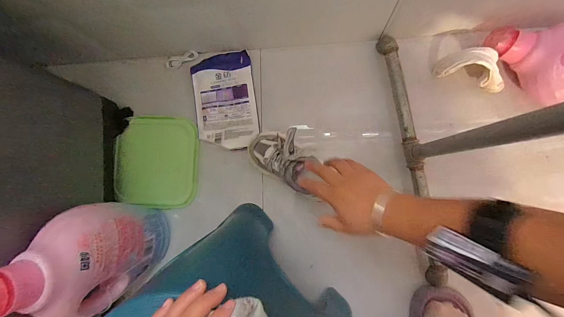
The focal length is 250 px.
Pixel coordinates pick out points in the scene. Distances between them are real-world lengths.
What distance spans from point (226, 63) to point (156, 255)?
0.430m

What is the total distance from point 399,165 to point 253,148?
1.033 feet

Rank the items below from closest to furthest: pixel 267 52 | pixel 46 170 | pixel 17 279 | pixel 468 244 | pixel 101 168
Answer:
pixel 468 244 → pixel 17 279 → pixel 46 170 → pixel 101 168 → pixel 267 52

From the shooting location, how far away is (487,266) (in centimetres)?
20.3

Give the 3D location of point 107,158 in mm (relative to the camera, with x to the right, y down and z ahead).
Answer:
(-357, 0, 501)

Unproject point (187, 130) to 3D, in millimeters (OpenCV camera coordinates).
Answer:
(-208, -62, 540)

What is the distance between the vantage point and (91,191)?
17.81 inches

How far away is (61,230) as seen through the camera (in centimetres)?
33.5

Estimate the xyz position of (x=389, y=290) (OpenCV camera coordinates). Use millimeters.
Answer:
(216, 265, 493)

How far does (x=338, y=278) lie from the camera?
1.649 ft

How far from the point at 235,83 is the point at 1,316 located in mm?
478

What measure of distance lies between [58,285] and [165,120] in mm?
332

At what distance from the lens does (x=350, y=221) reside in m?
0.341

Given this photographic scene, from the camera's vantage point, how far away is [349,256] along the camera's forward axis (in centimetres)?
50.9

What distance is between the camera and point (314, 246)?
514 millimetres

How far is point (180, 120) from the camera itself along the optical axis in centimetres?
53.8

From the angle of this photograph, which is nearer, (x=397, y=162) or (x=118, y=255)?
(x=118, y=255)

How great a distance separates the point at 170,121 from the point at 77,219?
0.826 feet

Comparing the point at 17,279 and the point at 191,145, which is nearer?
the point at 17,279

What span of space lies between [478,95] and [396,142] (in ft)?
0.593

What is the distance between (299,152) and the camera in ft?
1.443

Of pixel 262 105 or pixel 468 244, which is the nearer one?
pixel 468 244

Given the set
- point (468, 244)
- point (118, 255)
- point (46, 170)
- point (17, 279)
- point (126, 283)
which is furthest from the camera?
point (126, 283)
